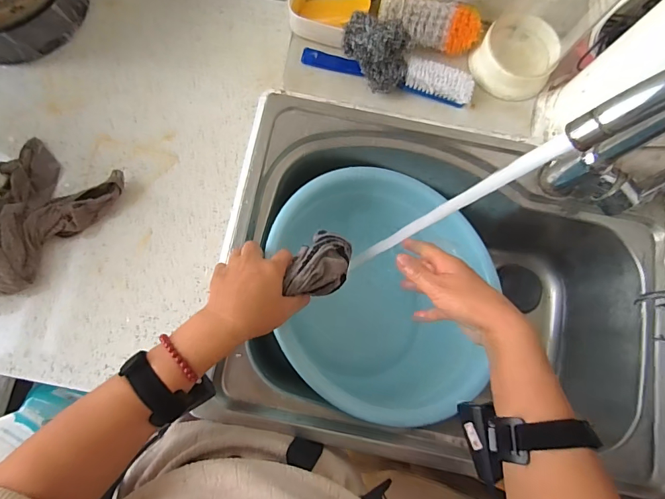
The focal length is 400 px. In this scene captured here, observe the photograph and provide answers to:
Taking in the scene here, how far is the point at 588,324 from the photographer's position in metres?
0.632

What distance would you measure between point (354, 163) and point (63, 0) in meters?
0.435

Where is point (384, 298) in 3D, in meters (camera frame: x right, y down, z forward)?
(0.080, 0.077, 0.653)

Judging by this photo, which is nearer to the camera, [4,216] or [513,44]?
[4,216]

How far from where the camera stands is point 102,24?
0.535m

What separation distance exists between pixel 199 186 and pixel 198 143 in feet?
0.197

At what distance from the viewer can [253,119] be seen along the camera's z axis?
21.15 inches

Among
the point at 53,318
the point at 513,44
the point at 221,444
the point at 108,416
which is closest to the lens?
the point at 108,416

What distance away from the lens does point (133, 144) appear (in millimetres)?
513

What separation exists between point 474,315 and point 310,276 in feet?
0.550

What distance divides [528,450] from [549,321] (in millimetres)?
385

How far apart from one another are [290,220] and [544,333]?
0.454 meters

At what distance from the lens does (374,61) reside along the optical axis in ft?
1.715

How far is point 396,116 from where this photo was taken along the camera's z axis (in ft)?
1.832

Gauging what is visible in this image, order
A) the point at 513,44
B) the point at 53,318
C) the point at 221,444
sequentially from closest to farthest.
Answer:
the point at 221,444, the point at 53,318, the point at 513,44

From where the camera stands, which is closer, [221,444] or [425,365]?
[221,444]

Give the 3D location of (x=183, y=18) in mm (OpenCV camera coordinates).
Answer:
(-212, -327, 552)

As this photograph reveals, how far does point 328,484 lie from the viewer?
37.2 centimetres

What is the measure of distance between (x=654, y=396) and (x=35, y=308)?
29.95 inches

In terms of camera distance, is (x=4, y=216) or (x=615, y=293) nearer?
(x=4, y=216)

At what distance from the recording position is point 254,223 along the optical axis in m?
0.512

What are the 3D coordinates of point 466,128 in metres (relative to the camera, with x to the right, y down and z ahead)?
(0.180, -0.165, 0.570)

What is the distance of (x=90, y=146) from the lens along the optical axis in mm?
502
